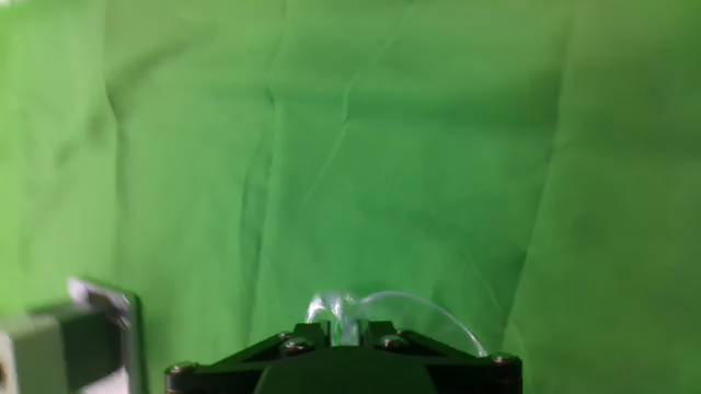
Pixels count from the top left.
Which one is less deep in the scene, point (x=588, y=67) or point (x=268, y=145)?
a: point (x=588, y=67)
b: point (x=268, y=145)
a
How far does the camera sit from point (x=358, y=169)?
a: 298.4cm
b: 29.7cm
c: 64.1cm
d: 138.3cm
b
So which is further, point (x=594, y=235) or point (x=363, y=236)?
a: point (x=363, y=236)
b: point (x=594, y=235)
a
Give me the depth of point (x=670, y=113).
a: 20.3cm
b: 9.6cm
a
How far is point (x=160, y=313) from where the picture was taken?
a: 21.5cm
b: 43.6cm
b
